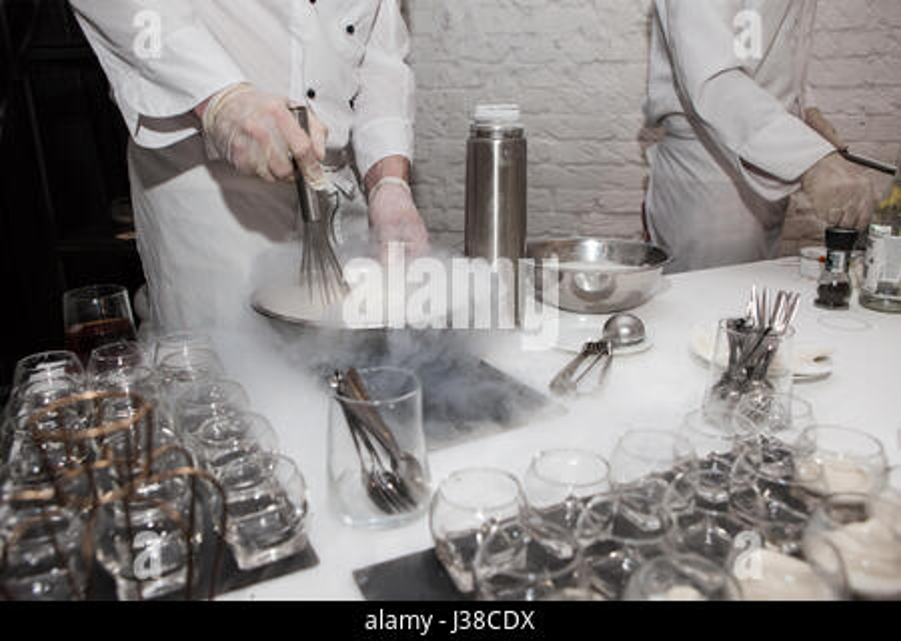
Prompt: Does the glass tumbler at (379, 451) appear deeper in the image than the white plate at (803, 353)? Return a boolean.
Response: False

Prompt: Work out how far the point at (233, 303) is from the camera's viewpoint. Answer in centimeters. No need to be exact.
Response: 187 cm.

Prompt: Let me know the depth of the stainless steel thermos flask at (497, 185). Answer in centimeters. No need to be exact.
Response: 152 cm.

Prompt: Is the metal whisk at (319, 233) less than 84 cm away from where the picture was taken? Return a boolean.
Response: False

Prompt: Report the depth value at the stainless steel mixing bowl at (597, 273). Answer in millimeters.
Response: 1542 mm.

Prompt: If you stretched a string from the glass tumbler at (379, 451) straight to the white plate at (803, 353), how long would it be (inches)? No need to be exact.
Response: 25 in.

